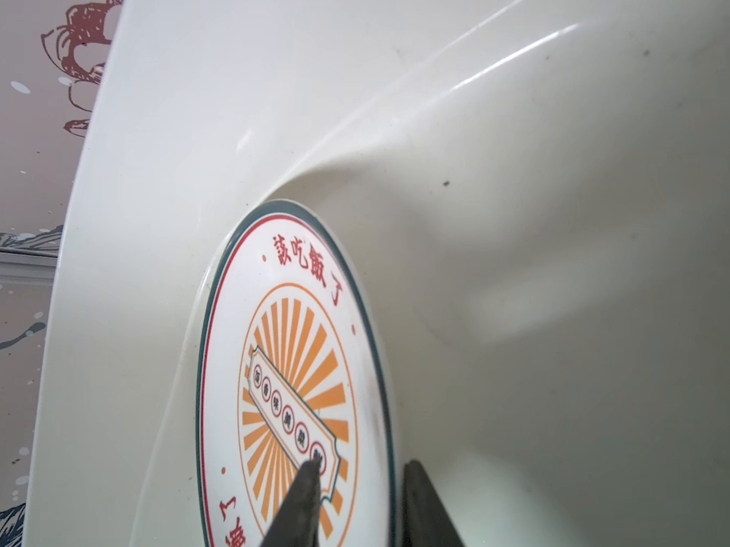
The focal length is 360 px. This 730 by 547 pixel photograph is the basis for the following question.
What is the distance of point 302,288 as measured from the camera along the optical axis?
0.15 meters

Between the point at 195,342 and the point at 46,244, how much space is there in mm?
494

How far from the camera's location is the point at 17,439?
530 millimetres

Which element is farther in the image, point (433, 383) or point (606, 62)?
point (433, 383)

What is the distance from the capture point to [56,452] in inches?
7.30

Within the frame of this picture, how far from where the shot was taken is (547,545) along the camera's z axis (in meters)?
0.09

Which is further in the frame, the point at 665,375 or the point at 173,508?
the point at 173,508

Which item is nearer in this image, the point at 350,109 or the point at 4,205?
the point at 350,109

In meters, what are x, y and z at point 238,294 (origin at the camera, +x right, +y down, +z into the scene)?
(-0.070, 0.011, 0.194)

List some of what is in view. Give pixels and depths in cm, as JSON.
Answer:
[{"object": "binned sunburst plate", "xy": [294, 373], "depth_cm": 15.6}]

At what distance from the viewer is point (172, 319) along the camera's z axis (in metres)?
0.23

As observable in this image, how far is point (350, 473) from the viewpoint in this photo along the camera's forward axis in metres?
0.12

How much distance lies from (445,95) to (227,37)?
0.07 m

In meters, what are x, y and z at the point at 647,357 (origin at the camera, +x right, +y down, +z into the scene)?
(0.061, 0.017, 0.078)

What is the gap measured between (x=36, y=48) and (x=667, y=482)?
375 mm

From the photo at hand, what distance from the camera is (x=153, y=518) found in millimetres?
203

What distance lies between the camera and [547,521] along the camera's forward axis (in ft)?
0.29

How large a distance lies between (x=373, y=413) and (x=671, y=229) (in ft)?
0.28
